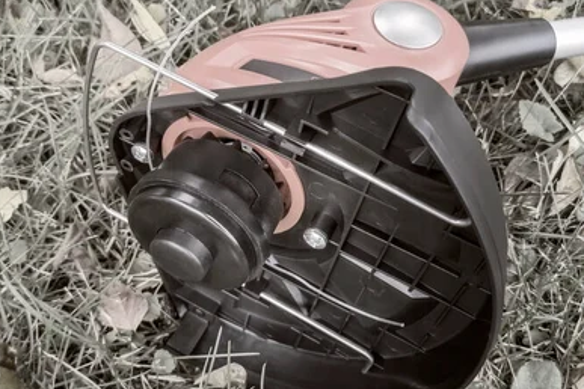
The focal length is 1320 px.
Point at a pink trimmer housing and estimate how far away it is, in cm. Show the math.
Location: (316, 59)
Edges: (165, 134), (451, 17)
Apparent span = √((451 - 165)² + (134 - 17)²) = 309 px
Real span ≈ 19.3 cm
Distance from the camera = focal length · real span / apparent span = 1320 · 19.3 / 309 = 82.4 cm
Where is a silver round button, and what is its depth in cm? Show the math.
Location: (408, 24)
Edges: (374, 12), (441, 35)
Apparent span = √((441 - 374)² + (35 - 12)²) = 71 px
Real span ≈ 4.4 cm
Distance from the camera = focal length · real span / apparent span = 1320 · 4.4 / 71 = 81.8 cm
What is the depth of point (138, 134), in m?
0.84
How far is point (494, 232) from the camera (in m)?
0.76
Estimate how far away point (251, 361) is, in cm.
94.2
